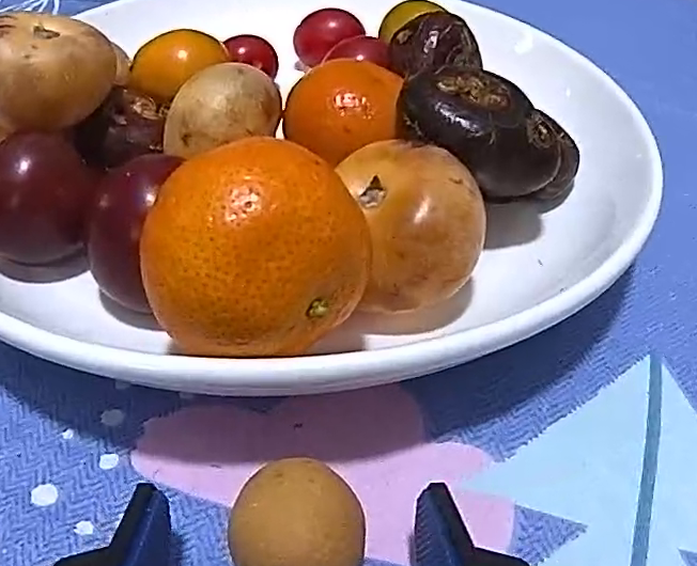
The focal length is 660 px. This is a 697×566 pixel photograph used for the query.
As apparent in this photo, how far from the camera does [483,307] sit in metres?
0.173

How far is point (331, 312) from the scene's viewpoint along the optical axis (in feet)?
0.422

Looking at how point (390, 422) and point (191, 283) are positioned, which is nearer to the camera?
point (191, 283)

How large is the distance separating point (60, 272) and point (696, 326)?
0.642ft

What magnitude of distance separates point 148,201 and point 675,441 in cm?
14.8

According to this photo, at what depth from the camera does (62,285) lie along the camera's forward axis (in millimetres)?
175

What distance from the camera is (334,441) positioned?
15.3 centimetres

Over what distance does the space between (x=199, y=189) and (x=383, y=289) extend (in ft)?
0.182

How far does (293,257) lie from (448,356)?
0.036m

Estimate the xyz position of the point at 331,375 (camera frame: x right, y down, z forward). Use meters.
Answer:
(-0.003, 0.017, 0.123)

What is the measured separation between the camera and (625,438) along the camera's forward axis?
0.158 metres

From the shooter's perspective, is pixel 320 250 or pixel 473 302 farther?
pixel 473 302

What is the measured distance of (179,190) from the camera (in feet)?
0.400

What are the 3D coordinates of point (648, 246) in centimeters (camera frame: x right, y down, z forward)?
(10.7, -1.4, 21.7)

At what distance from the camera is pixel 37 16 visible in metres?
0.172

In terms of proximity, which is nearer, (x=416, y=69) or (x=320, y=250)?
(x=320, y=250)

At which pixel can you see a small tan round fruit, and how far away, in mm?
(297,530), 113 mm

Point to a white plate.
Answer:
(594,249)

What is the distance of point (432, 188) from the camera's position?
0.506ft
